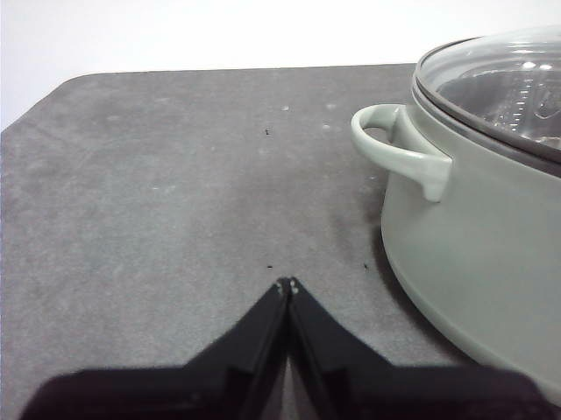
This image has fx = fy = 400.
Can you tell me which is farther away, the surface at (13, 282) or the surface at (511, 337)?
the surface at (13, 282)
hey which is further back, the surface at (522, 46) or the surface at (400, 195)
the surface at (522, 46)
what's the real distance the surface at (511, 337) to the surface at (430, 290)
0.05 metres
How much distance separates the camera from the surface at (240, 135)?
0.50 metres
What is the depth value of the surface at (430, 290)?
0.22 metres
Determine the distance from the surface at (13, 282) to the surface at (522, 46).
0.41 metres
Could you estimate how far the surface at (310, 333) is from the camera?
0.09 metres
